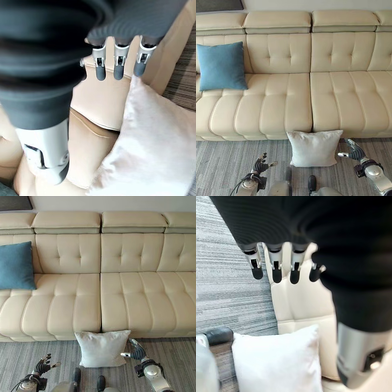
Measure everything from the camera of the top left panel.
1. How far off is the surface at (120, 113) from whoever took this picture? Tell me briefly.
The surface at (120, 113) sits about 429 mm away.
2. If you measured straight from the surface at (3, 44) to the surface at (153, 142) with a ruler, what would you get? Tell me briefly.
Roughly 402 mm.
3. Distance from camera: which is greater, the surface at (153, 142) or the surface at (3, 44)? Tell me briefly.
The surface at (153, 142) is further away.
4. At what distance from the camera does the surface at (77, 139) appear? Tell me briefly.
474 mm, roughly.
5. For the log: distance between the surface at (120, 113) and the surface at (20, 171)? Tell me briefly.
756 mm
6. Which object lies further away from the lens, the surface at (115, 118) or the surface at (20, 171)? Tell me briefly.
That would be the surface at (20, 171).
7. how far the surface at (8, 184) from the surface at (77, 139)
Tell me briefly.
That's roughly 763 mm.
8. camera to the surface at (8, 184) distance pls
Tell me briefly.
Its depth is about 820 mm.
